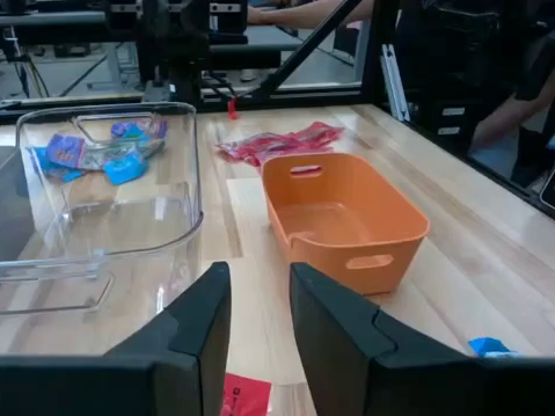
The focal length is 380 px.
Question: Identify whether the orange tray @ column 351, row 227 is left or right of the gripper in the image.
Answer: Right

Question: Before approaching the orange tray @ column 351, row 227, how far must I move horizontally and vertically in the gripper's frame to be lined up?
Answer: 4.3 inches to the right; 3.3 inches down

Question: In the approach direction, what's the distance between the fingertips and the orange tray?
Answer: 9.5 inches

